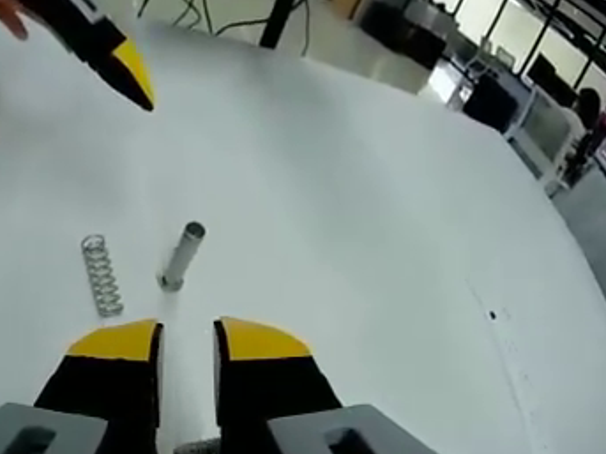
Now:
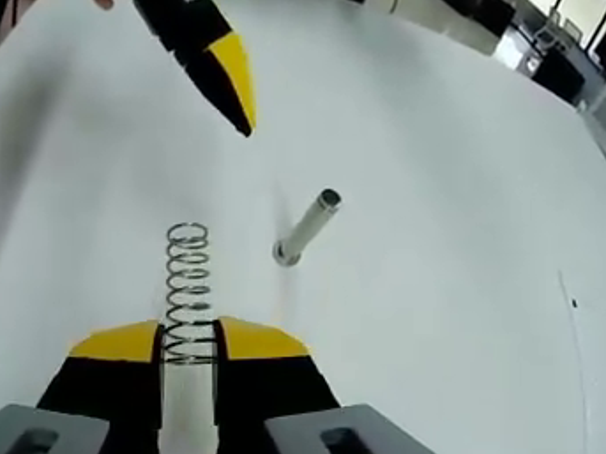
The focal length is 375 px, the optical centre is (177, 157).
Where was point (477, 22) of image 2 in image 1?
[408, 56]
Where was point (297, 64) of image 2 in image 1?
[196, 105]
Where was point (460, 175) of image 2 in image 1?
[353, 197]
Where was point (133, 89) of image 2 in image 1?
[46, 129]
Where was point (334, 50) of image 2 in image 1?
[234, 91]
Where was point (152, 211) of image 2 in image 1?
[57, 230]
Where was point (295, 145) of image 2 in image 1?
[186, 176]
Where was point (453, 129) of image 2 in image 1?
[349, 157]
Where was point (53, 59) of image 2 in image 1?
out of view
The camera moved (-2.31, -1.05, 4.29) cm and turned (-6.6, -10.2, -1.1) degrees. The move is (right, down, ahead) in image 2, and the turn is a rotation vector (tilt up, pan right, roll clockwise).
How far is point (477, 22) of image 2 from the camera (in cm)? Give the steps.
Same point in image 1: (408, 56)
Lens distortion: too large to triangulate
Depth by eye ~ 337.8 cm
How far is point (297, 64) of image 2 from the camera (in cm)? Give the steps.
Same point in image 1: (196, 105)
Lens distortion: too large to triangulate
Depth by eye ~ 33.8 cm
